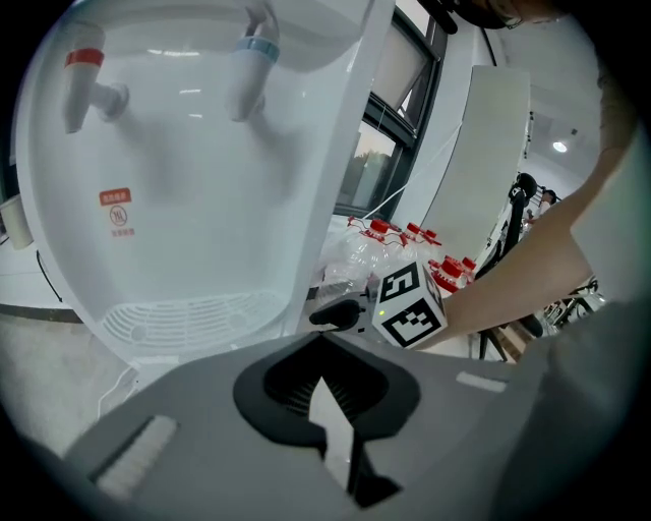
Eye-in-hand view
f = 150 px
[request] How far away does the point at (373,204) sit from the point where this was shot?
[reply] 121.8 cm.
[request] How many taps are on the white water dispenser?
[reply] Two taps
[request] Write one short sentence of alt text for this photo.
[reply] A wide-angle view of a white water dispenser, with plastic bottles and a person's arm beside it.
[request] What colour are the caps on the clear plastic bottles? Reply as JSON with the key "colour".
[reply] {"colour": "red"}
